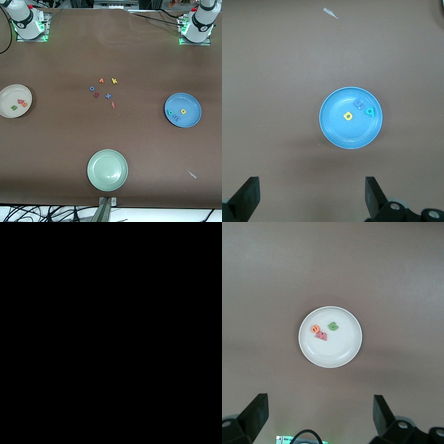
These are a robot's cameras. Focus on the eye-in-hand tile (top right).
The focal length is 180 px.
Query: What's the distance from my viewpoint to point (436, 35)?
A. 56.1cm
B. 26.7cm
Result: A
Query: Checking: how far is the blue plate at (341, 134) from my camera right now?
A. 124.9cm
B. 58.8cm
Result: B
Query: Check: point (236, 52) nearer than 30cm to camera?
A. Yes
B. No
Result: B
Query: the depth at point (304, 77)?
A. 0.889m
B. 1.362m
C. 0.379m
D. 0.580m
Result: D
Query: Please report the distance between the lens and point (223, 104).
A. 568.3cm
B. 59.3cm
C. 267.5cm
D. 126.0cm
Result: B
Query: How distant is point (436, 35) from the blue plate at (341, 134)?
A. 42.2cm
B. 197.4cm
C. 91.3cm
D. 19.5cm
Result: A
